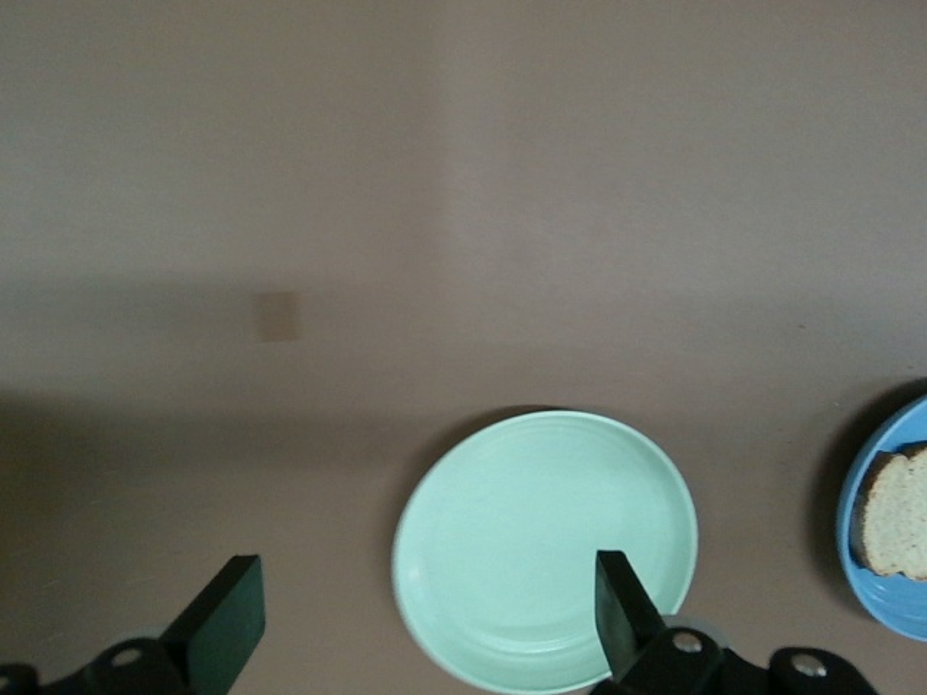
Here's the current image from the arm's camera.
### Would the left arm have the shorter reach to the slice at (898, 514), if arms stood at the photo's left and right edges?
(A) yes
(B) no
B

### If this photo were printed on thin paper and viewed from the printed side, on which side would the slice at (898, 514) be: right or left?
(A) right
(B) left
A

